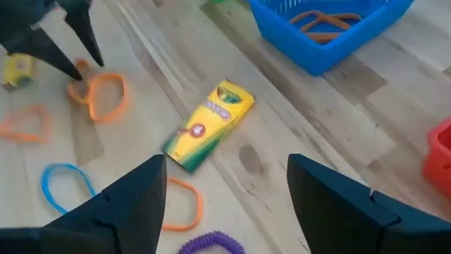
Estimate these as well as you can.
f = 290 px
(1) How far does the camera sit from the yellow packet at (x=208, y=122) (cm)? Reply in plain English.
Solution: The camera is 27.9 cm from the yellow packet at (x=208, y=122).
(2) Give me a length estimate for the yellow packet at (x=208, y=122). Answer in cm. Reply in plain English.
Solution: Estimated 9.7 cm.
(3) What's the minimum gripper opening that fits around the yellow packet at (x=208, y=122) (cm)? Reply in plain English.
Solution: Around 3.9 cm, I'd say.
